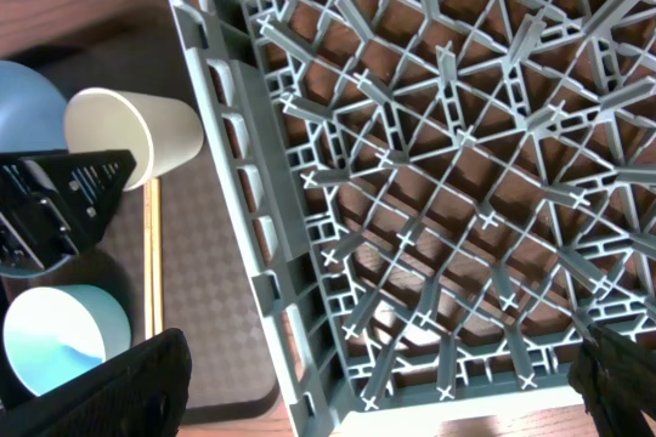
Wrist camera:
Would rotating the camera to the left push the white cup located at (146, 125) further from the centre of view?
no

To set a cup down as far from the white cup as possible, which side of the image should it go on, left or right?
right

